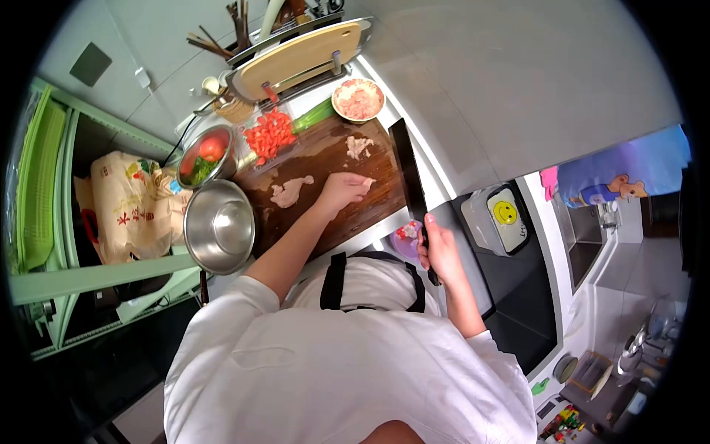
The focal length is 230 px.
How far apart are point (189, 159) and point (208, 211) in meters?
0.171

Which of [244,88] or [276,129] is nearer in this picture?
[244,88]

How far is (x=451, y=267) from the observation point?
0.338 metres

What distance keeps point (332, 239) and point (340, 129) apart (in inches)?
10.63

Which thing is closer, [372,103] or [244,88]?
[244,88]

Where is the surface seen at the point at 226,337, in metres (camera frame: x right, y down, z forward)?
(-0.140, 0.132, 0.203)

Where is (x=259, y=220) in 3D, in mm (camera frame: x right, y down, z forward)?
(-219, 2, 517)

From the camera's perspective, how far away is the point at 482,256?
1.160 m

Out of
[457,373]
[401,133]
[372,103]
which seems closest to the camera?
[457,373]

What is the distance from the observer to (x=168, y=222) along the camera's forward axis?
44.6 centimetres

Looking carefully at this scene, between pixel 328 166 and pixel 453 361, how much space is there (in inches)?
18.43

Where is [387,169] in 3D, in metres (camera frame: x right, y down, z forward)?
(0.087, -0.121, 0.531)

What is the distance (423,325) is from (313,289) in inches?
8.61

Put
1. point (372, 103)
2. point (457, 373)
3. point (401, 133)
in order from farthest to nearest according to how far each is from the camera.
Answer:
1. point (372, 103)
2. point (401, 133)
3. point (457, 373)

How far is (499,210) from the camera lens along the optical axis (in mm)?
749

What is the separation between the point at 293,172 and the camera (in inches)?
20.62

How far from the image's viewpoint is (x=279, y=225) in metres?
0.525

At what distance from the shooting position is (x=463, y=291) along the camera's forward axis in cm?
33.2

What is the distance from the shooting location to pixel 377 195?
52.6cm

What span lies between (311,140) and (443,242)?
0.379m

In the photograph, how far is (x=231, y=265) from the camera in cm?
44.0

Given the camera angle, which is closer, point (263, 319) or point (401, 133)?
point (263, 319)

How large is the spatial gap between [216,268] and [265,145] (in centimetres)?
31.6
